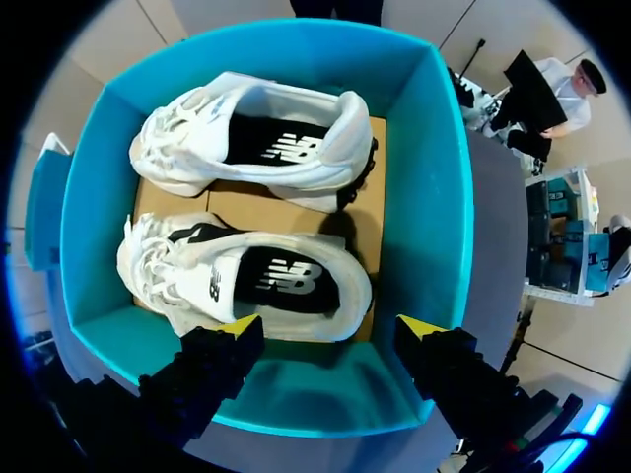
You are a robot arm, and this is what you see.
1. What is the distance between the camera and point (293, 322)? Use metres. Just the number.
0.150
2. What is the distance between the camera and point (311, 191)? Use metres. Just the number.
0.185
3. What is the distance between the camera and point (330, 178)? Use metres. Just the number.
0.146
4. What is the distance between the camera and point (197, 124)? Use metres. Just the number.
0.107
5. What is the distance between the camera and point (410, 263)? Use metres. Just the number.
0.159
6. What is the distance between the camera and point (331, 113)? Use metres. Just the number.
0.146
